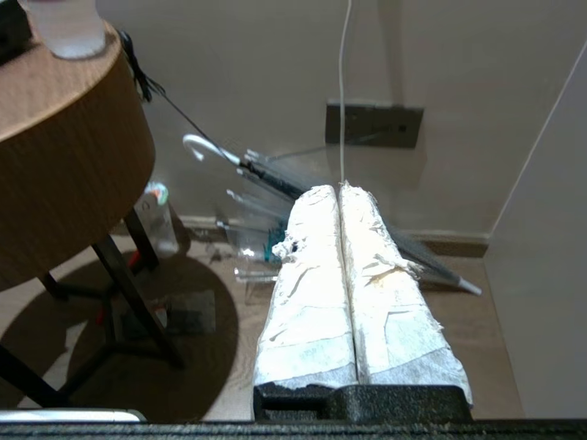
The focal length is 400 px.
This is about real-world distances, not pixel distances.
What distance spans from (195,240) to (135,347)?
1.048ft

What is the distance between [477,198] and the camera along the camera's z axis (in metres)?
0.85

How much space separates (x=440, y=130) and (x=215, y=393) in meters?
0.67

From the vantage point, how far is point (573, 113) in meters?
0.61

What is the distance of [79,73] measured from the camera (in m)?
0.42

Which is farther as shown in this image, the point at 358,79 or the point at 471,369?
the point at 471,369

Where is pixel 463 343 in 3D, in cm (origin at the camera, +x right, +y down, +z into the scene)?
(36.7, 26.7, 83.3)

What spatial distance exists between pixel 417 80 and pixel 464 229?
0.42 metres

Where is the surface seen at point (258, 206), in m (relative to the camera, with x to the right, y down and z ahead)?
(-0.070, -0.026, 0.794)

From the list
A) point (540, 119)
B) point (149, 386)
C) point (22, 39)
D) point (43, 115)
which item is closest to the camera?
point (43, 115)

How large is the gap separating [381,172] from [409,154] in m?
0.07

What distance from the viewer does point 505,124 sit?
0.70 meters

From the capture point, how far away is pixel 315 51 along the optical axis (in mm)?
643

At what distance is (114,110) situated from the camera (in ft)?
1.41

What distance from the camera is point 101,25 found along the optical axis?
0.46 metres

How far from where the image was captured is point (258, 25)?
62.4cm

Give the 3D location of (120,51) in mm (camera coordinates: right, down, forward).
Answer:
(-198, -193, 451)

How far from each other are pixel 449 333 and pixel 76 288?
853mm

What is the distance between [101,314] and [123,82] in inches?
24.50

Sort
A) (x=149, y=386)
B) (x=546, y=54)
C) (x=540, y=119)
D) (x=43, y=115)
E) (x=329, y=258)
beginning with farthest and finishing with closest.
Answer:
1. (x=149, y=386)
2. (x=540, y=119)
3. (x=546, y=54)
4. (x=43, y=115)
5. (x=329, y=258)

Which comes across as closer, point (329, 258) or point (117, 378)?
point (329, 258)

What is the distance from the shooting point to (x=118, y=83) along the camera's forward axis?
44.0cm
